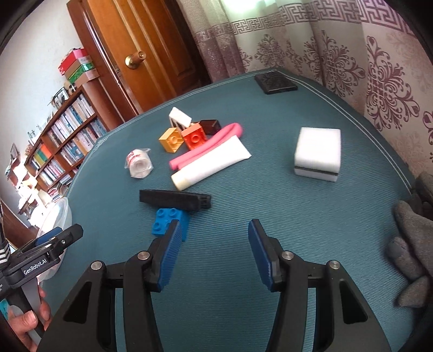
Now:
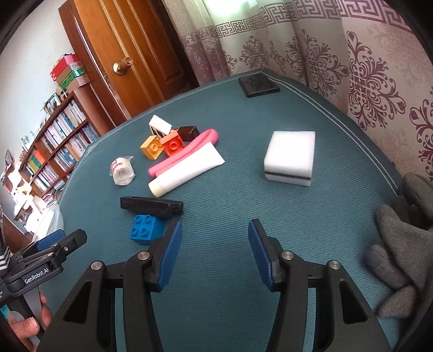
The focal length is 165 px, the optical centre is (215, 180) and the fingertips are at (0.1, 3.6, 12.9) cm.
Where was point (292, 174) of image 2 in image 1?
[320, 169]
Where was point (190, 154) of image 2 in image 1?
[216, 147]
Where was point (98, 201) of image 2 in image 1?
[110, 195]
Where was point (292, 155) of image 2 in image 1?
[321, 150]
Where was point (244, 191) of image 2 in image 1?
[273, 185]
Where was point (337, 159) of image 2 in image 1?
[358, 157]
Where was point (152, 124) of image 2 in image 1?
[172, 116]
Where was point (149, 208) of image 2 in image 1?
[173, 201]
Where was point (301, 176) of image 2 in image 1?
[329, 172]
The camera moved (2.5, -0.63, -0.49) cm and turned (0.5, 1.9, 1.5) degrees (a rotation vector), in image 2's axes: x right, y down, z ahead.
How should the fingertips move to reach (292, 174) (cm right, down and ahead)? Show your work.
In image 1: (320, 169)
Lens distortion: too large to triangulate
Depth by eye ≈ 14.5 cm
Right of the camera ≈ 7.3 cm
Down from the camera ≈ -0.6 cm
Offset = (right, down, depth) - fingertips = (7.3, -0.6, 14.5) - (0.1, 3.6, 12.9) = (7.2, -4.2, 1.6) cm
Between the fingers? no
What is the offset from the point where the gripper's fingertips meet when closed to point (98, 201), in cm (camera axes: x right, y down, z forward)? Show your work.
In image 1: (110, 195)
Lens distortion: too large to triangulate
Depth by eye ≈ 24.9 cm
Right of the camera ≈ -21.9 cm
Down from the camera ≈ 4.0 cm
Offset = (right, down, depth) - fingertips = (-21.9, 4.0, 24.9) - (0.1, 3.6, 12.9) = (-22.0, 0.4, 12.0) cm
Between the fingers? no
